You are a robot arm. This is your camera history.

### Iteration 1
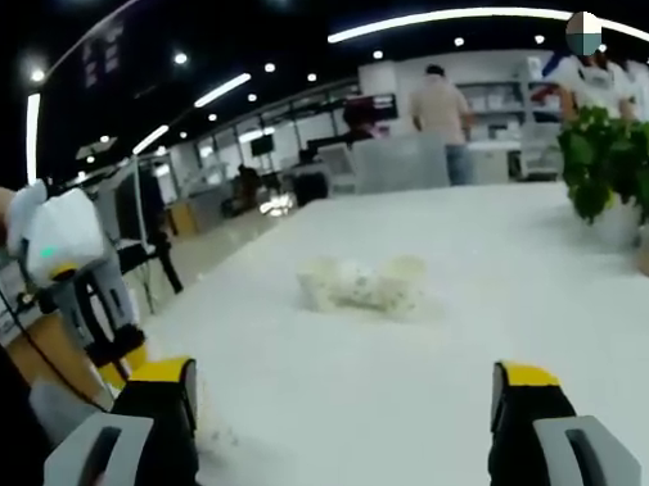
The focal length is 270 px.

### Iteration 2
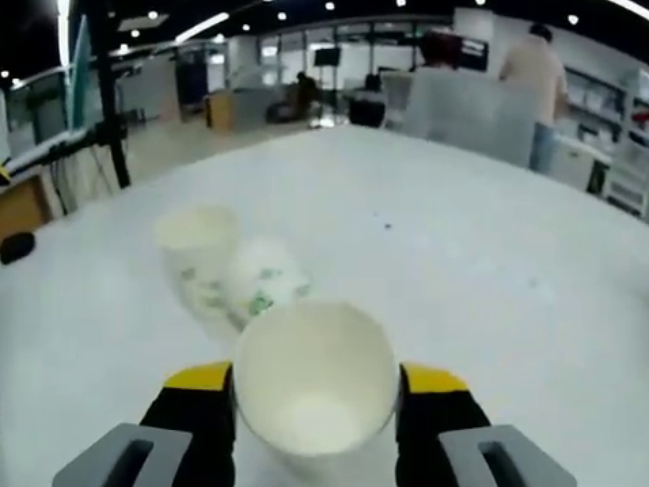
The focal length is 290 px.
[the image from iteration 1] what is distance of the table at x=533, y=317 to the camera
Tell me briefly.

1.0 feet, roughly.

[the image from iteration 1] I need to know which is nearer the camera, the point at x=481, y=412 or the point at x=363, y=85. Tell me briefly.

The point at x=481, y=412, by the look of it.

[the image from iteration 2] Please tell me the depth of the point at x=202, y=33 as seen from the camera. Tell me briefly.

Maybe 14.5 feet.

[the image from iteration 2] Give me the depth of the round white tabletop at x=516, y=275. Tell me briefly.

The depth is 0.9 feet.

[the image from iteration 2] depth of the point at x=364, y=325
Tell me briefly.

Maybe 0.4 feet.

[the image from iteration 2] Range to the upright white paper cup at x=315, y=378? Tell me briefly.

The camera is 0.3 feet from the upright white paper cup at x=315, y=378.

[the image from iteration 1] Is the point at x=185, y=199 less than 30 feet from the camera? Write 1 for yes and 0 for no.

1

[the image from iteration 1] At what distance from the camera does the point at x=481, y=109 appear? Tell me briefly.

Roughly 12.5 feet.

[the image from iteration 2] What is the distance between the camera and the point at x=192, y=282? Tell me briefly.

0.7 feet from the camera.

